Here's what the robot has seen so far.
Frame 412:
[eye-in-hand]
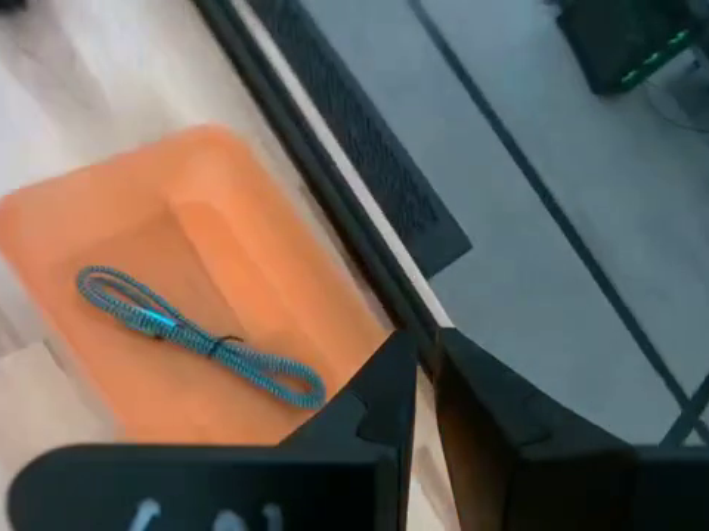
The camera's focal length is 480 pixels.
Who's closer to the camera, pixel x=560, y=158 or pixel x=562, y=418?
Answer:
Pixel x=562, y=418
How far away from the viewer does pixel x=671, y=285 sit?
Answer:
About 2.03 meters
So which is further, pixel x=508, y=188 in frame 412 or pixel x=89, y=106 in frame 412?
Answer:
Pixel x=508, y=188 in frame 412
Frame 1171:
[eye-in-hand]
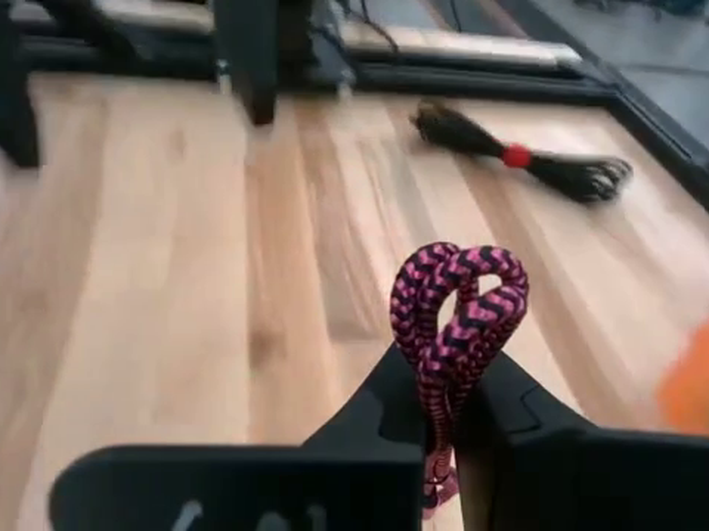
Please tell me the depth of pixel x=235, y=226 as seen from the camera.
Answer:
About 0.31 meters
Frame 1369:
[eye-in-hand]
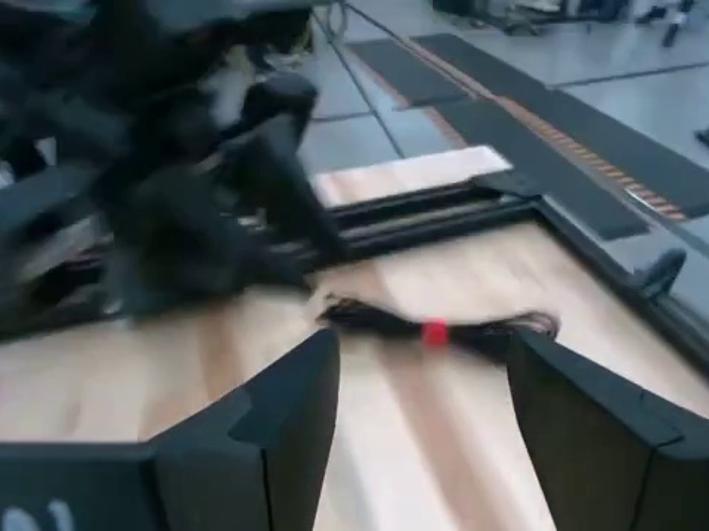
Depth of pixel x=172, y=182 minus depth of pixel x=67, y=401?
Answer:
About -0.12 meters
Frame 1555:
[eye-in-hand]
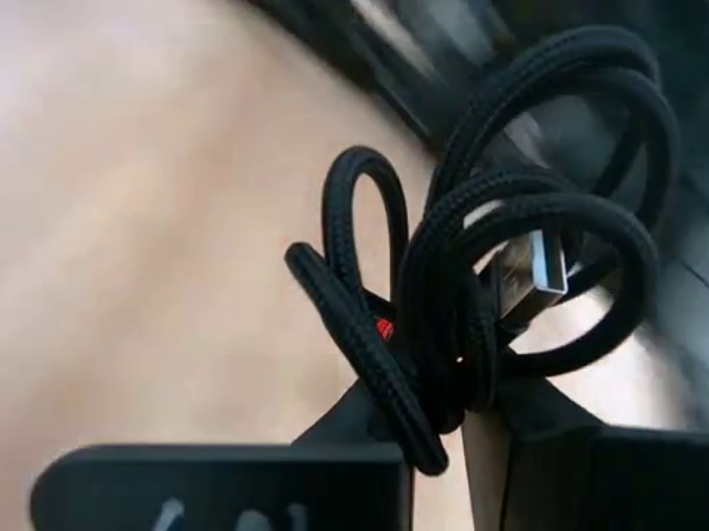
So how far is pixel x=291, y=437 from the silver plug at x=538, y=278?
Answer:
About 0.20 meters
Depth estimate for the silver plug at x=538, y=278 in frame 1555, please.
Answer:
About 0.08 meters
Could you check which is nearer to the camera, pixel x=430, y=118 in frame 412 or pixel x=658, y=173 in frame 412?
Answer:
Pixel x=430, y=118 in frame 412
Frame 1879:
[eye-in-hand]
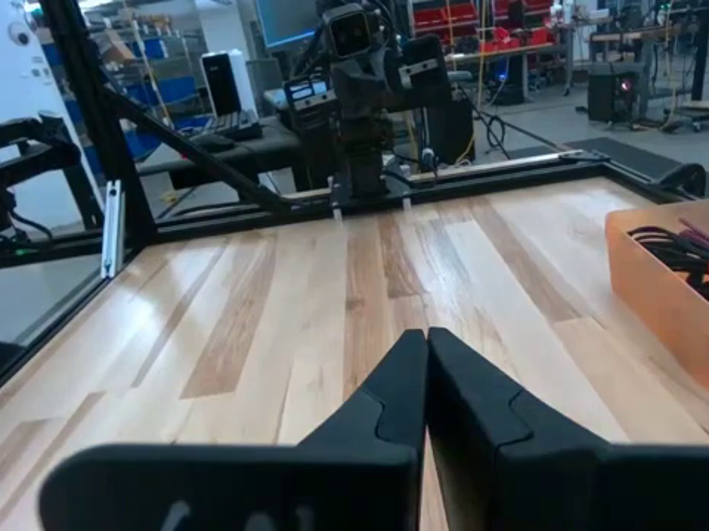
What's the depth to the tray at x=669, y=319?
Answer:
About 0.33 meters
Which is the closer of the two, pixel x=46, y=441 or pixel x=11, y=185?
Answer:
Pixel x=46, y=441
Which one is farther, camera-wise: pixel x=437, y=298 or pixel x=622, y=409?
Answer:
Pixel x=437, y=298
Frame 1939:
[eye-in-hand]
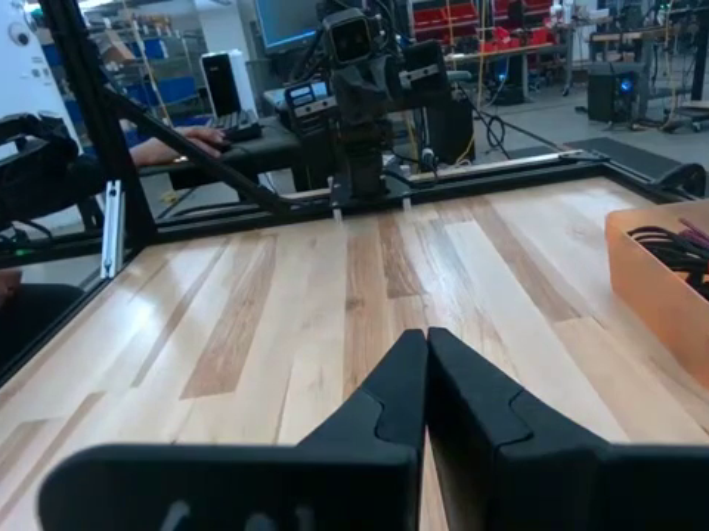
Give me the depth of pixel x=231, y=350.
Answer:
About 0.44 meters
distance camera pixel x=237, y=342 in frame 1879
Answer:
About 0.45 meters
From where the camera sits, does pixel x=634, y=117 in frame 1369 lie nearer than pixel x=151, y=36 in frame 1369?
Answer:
No
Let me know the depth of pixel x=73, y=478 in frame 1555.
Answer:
About 0.04 meters
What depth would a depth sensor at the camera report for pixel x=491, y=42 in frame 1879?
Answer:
About 4.49 meters
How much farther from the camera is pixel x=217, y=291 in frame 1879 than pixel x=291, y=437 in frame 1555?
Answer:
0.31 meters
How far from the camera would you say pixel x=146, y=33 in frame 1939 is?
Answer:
About 4.27 meters
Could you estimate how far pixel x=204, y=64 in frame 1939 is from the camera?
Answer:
About 1.67 meters
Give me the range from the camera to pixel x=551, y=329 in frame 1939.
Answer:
About 0.39 meters
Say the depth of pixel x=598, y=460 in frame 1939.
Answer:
About 0.04 meters
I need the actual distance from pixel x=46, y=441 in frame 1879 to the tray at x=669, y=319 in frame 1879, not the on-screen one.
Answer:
About 0.47 meters
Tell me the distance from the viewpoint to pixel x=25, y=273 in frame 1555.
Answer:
About 0.22 meters
